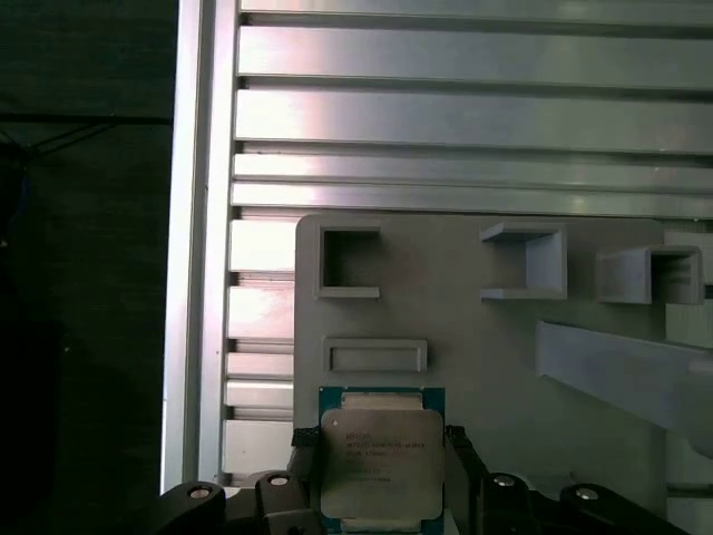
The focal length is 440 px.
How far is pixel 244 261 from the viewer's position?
265 mm

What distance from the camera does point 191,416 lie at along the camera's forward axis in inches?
10.40

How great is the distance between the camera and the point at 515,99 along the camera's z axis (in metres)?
0.267

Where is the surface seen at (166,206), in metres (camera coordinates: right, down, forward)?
(-0.478, -0.166, 1.122)

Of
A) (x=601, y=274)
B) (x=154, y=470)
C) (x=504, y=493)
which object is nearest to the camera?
(x=504, y=493)

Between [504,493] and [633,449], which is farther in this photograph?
[633,449]

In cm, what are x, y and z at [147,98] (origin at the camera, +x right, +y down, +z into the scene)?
(-53.7, -45.0, 113.9)

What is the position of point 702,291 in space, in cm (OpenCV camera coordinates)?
(17.4, 1.0, 21.9)

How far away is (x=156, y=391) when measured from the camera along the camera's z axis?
1094mm

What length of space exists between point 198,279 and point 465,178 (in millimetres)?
172

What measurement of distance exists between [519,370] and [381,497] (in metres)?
0.138

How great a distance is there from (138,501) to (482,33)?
1.243 m

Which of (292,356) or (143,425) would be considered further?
(143,425)

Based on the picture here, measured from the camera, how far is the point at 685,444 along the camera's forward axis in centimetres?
26.2

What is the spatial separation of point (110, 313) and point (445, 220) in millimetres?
1087

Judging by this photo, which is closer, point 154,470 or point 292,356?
point 292,356

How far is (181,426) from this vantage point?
0.262 meters

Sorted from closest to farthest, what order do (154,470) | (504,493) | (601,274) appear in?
(504,493) < (601,274) < (154,470)

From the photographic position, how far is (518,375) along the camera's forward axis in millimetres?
256

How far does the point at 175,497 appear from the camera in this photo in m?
0.099

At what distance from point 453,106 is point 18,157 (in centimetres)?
112.0

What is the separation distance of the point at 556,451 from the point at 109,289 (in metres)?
1.131

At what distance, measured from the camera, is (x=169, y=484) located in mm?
260
